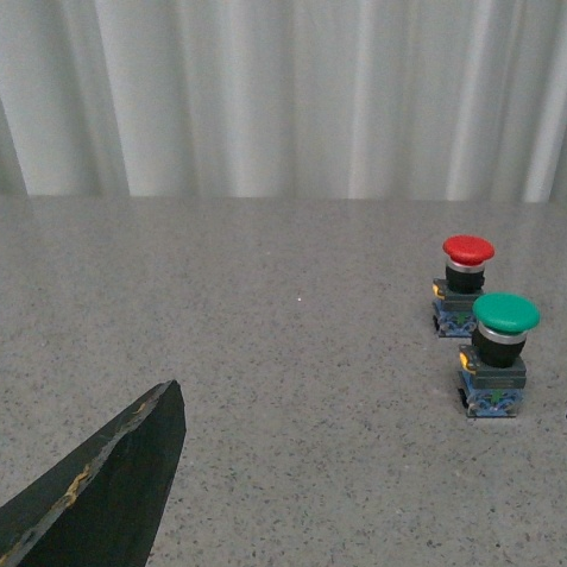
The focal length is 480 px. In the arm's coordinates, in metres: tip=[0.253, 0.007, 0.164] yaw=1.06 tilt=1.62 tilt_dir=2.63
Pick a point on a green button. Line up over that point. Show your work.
Green button: at (508, 314)
Where the gripper would land: below the picture
Error right in the picture ≈ 0.099 m
Error up in the picture ≈ 0.157 m
Picture right, in the arm's axes = (cos(yaw), sin(yaw)) = (cos(1.06), sin(1.06)) = (0.489, 0.872)
Picture up, in the arm's axes = (-sin(yaw), cos(yaw)) = (-0.872, 0.489)
Move = error right × picture right + error up × picture up = 0.099 × (0.489, 0.872) + 0.157 × (-0.872, 0.489) = (-0.088, 0.163) m
New position = tip + move = (0.253, 0.007) + (-0.088, 0.163) = (0.165, 0.170) m
Distance to move = √((-0.088)² + 0.163²) = 0.185 m
Lined up already (within 0.02 m)? 0.185 ≥ 0.02, so no
